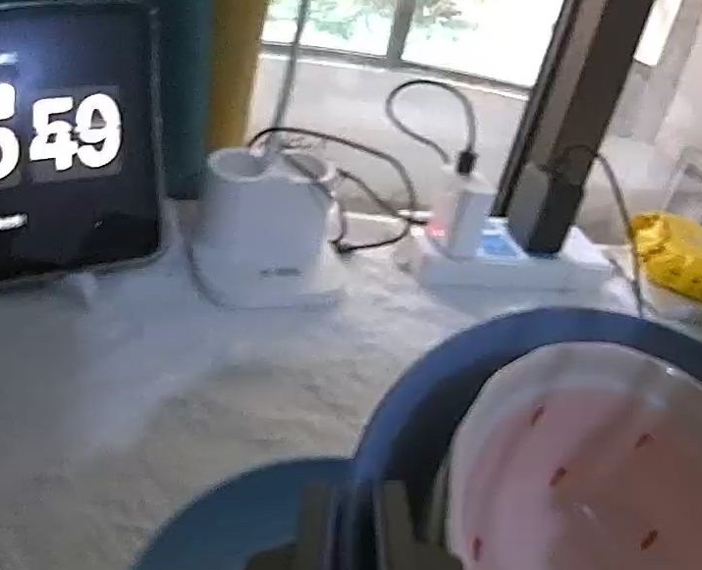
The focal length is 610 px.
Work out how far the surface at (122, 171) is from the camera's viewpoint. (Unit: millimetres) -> 359 mm
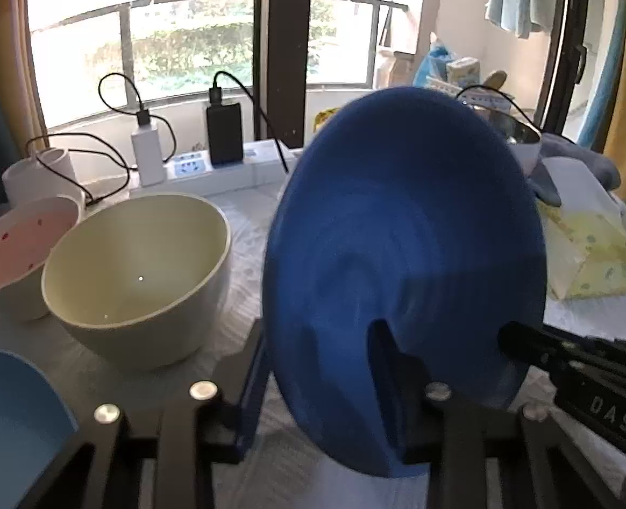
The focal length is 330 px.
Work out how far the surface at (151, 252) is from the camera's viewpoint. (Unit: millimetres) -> 212 mm
